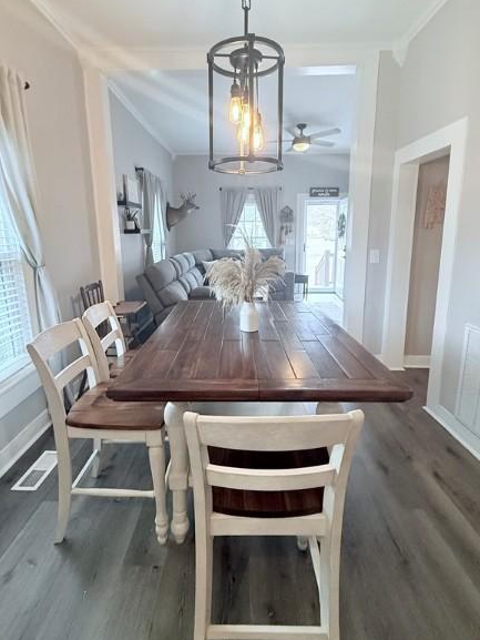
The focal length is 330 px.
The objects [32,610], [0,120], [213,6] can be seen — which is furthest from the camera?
[213,6]

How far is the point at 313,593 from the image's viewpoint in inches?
53.3

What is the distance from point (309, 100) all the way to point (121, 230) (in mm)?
2826

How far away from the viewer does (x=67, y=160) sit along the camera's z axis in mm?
2558

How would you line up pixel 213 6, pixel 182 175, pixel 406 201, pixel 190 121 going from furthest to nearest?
pixel 182 175 > pixel 190 121 > pixel 406 201 > pixel 213 6

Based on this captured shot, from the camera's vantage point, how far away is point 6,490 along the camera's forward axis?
1817mm

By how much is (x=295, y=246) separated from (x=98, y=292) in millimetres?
5136

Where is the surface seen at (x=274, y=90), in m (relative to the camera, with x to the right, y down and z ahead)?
(0.40, -2.71, 3.70)

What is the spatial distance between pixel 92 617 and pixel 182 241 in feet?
21.6

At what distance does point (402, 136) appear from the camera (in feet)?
9.02

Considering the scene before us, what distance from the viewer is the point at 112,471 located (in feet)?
6.41

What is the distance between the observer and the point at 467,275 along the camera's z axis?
7.04 feet

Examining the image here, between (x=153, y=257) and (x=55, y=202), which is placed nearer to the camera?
(x=55, y=202)

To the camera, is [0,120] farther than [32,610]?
Yes

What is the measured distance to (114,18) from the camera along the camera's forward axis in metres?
2.31

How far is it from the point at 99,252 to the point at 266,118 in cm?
322

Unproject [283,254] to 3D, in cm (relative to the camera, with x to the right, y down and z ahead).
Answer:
(91, -145, 706)

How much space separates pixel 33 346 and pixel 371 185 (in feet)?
9.64

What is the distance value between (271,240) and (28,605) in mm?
6634

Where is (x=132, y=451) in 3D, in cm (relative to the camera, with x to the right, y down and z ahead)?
(-68, 81, 212)

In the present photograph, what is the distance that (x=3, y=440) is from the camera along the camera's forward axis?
6.44 ft

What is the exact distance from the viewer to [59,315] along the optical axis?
2229 mm

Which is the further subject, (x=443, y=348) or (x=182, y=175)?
(x=182, y=175)
